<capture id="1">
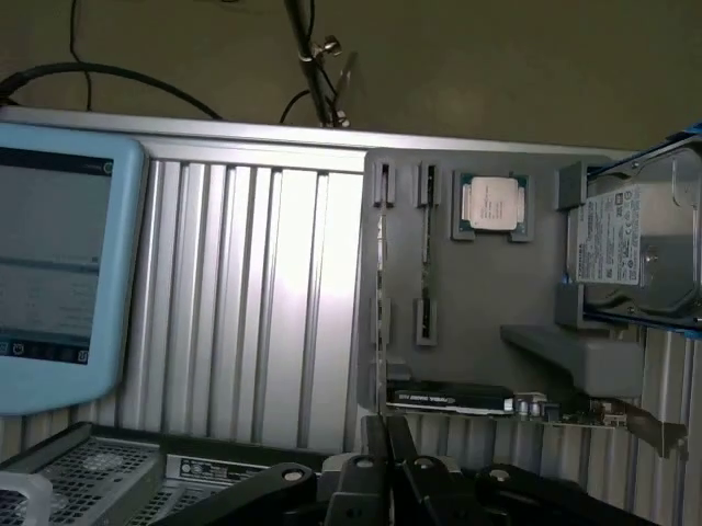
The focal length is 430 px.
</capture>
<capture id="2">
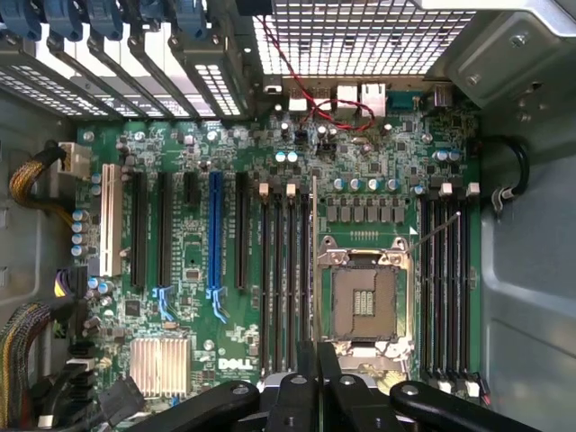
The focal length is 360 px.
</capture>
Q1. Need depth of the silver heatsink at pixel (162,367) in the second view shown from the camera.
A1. Its depth is about 273 mm.

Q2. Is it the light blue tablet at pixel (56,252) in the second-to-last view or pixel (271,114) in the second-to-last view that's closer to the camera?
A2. The light blue tablet at pixel (56,252) in the second-to-last view is closer to the camera.

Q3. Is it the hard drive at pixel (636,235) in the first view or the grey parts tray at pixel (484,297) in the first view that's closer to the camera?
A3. Should be the hard drive.

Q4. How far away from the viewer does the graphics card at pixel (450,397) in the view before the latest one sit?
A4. The depth is 285 mm.

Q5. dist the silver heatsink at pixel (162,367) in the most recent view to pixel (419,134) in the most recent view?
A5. Just about 272 mm.

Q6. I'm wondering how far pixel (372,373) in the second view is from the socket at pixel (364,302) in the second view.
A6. The distance is about 56 mm.

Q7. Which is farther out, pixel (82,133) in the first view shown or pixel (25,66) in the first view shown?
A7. Pixel (25,66) in the first view shown, I'd say.

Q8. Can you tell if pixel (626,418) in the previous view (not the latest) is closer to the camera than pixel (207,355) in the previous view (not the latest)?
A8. yes

